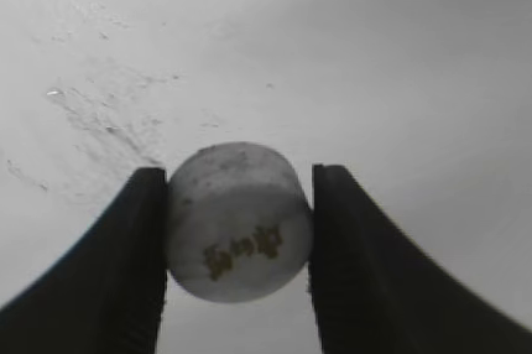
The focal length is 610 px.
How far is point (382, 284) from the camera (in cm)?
7.8
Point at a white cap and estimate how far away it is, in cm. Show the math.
Position in the image: (236, 222)
Edge pixels: (240, 142), (240, 302)
Size in pixels = 302 - 142 = 160 px
True size ≈ 3.0 cm
Depth = focal length · true size / size in pixels = 610 · 3.0 / 160 = 11.4 cm
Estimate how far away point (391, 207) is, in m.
0.265
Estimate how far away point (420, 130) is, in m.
0.255
